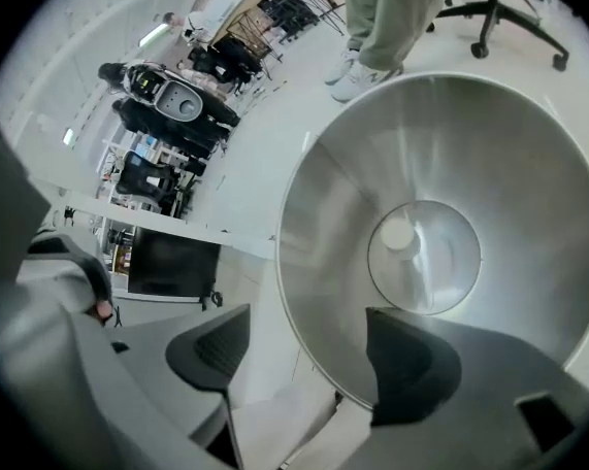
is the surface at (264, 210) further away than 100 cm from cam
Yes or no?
No.
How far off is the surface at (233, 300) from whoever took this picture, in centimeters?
74.5 cm from the camera.
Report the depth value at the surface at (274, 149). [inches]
Its depth is about 29.7 in.
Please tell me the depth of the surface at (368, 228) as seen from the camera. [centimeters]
I'd say 36.5 cm.
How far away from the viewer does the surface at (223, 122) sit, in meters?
About 1.426 m.
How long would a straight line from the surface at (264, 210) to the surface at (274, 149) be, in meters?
They're about 0.347 m apart.
